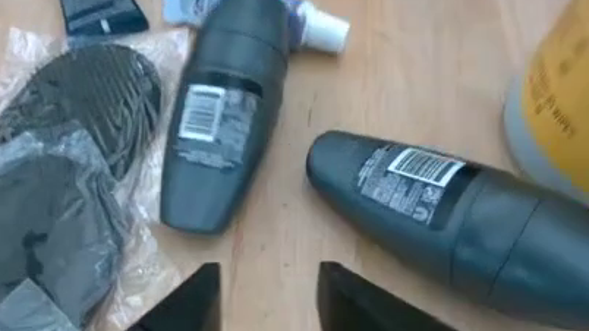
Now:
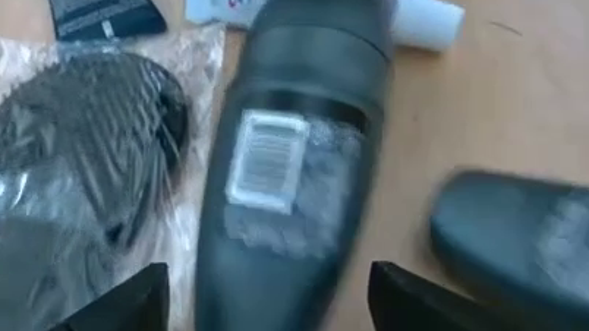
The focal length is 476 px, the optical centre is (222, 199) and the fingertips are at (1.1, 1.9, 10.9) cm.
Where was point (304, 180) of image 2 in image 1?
[222, 123]
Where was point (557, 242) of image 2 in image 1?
[365, 169]
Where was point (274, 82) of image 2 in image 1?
[210, 67]
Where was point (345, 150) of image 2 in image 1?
[247, 107]
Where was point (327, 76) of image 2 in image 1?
[242, 64]
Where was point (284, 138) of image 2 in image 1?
[212, 100]
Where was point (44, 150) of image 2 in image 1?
[64, 113]
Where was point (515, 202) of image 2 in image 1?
[352, 149]
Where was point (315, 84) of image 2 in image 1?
[234, 69]
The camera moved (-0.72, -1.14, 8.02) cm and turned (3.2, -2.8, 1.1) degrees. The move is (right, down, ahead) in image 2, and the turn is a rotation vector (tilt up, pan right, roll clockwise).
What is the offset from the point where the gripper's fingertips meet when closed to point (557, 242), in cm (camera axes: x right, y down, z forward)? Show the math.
In image 1: (365, 169)
Lens distortion: small
Without the rotation = (365, 169) rotated by (-3.2, 2.8, -1.1) degrees = (390, 192)
Shift in x = 390 - 557 = -167 px
Pixels from centre = 390 - 222 = 168 px
Depth = (focal length * move right - pixels from centre * move ahead) / shift = (476 * (-0.72) - 168 * 8.02) / (-167) = (-342.72 - 1347.36) / (-167) = -1690.08 / (-167) = 10.1 cm
Right of the camera = (x - centre x) * depth / focal length = (557 - 222) * 10.1 / 476 = 7.1 cm
Down from the camera = (y - centre y) * depth / focal length = (242 - 199) * 10.1 / 476 = 0.9 cm
Offset = (right, down, depth) - fingertips = (7.1, 0.9, 10.1) - (1.1, 1.9, 10.9) = (6.0, -1.0, -0.8) cm
Would closing now pinch that exact spot? no
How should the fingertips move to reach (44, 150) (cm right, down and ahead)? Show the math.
In image 1: (64, 113)
Lens distortion: small
Without the rotation = (64, 113) rotated by (-3.2, 2.8, -1.1) degrees = (89, 144)
Shift in x = 89 - 44 = 45 px
Pixels from centre = 89 - 222 = -133 px
Depth = (focal length * move right - pixels from centre * move ahead) / shift = (476 * (-0.72) - (-133) * 8.02) / 45 = (-342.72 - (-1066.66)) / 45 = 723.94 / 45 = 16.1 cm
Right of the camera = (x - centre x) * depth / focal length = (44 - 222) * 16.1 / 476 = -6.0 cm
Down from the camera = (y - centre y) * depth / focal length = (150 - 199) * 16.1 / 476 = -1.7 cm
Offset = (right, down, depth) - fingertips = (-6.0, -1.7, 16.1) - (1.1, 1.9, 10.9) = (-7.1, -3.6, 5.2) cm
Would closing now pinch that exact spot? no
